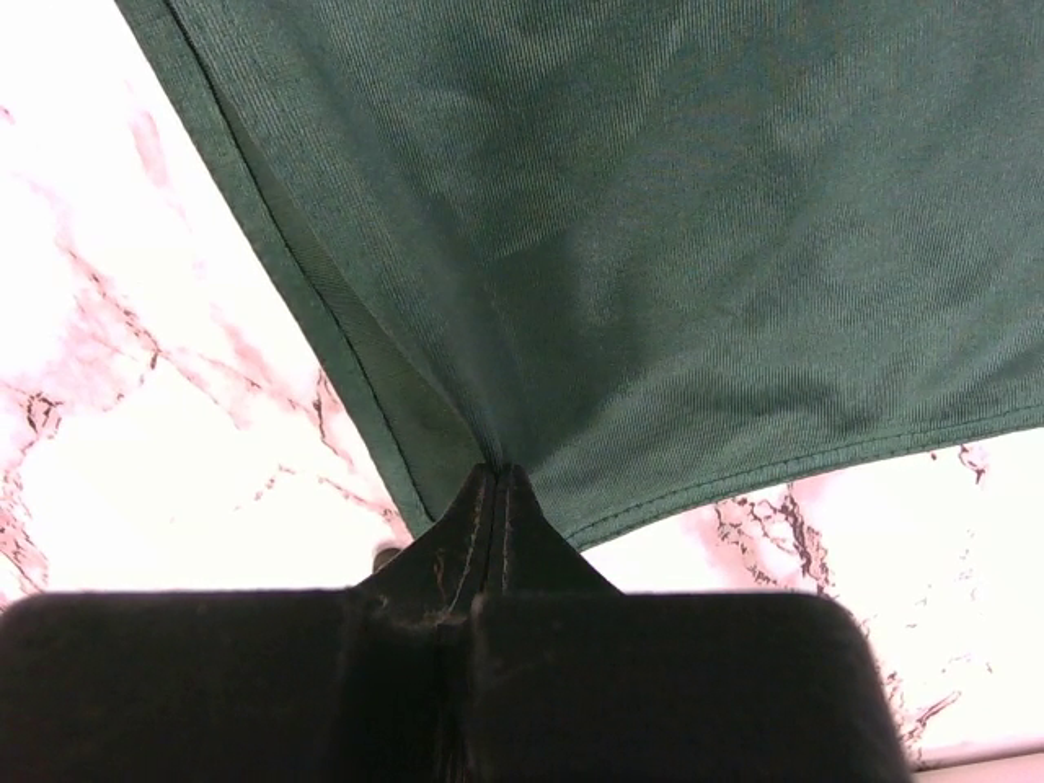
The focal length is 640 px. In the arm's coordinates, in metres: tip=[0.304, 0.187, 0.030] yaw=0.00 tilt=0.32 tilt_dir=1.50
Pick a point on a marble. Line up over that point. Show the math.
Marble: pixel (183, 452)
Going straight down, the gripper lands at: (500, 461)
Offset right in the image ~ -0.081 m
Offset up in the image ~ -0.003 m
Image right, in the arm's axes = (cos(yaw), sin(yaw)) = (cos(0.00), sin(0.00)) = (1.000, 0.000)
Image up, in the arm's axes = (-sin(yaw), cos(yaw)) = (0.000, 1.000)
Move = offset right * image right + offset up * image up = -0.081 * (1.000, 0.000) + (-0.003) * (0.000, 1.000) = (-0.081, -0.003) m
Target = tip + move = (0.304, 0.187) + (-0.081, -0.003) = (0.223, 0.184) m
Distance to move = sqrt((-0.081)**2 + (-0.003)**2) = 0.081 m
Lined up before moving (within 0.02 m)? 0.081 >= 0.02, so no
